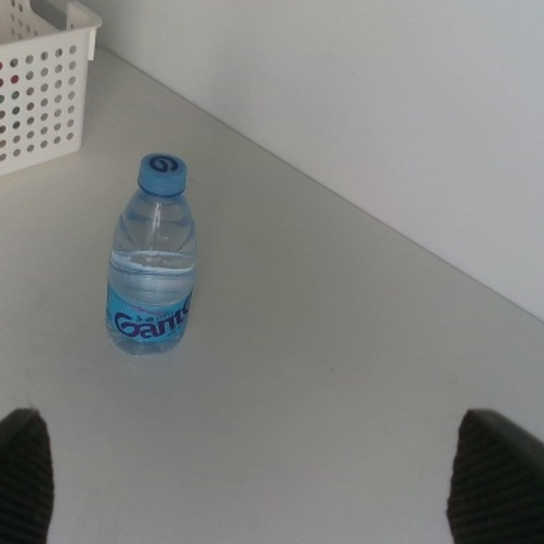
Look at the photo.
Two boxes are each made to snugly fit one item, the blue cap at [162, 180] or the bottle at [154, 239]. Which box is made for the bottle at [154, 239], the smaller box or the bigger box? Return JSON. -> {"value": "the bigger box"}
Suppose the image is mirrored across its vertical midline. Is the bottle at [154, 239] then right or left of centre? Return JSON. -> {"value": "right"}
Which would you need a smaller bag to carry, the blue cap at [162, 180] or the bottle at [154, 239]? Return JSON. -> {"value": "the blue cap"}
